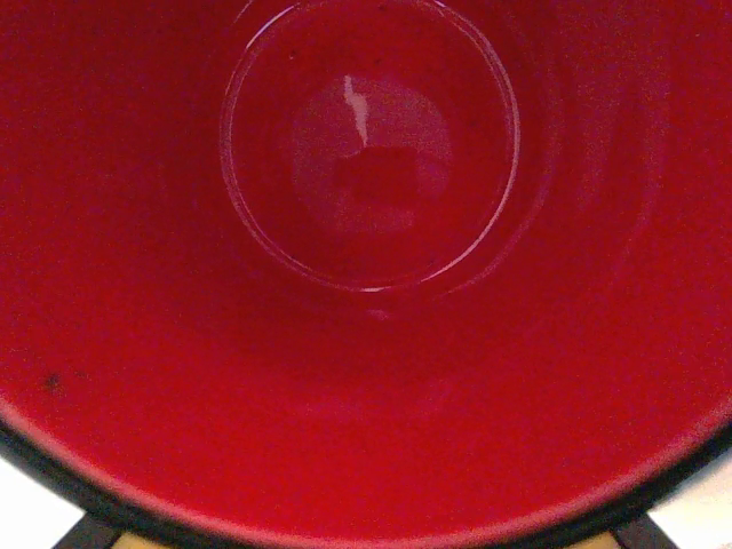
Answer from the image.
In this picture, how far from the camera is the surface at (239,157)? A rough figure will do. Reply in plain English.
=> The z-distance from the camera to the surface at (239,157) is 12 centimeters.
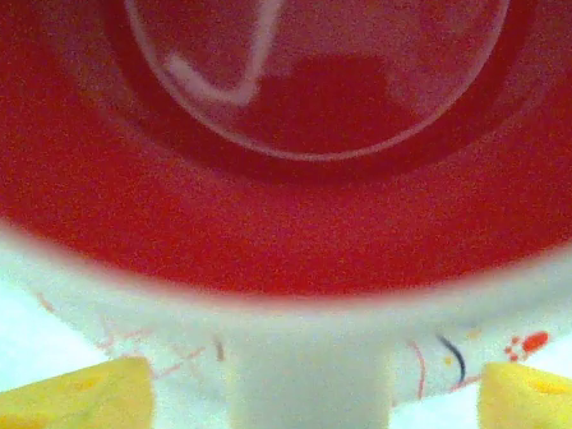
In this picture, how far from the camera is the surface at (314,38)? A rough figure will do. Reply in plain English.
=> The z-distance from the camera to the surface at (314,38) is 10 centimeters.
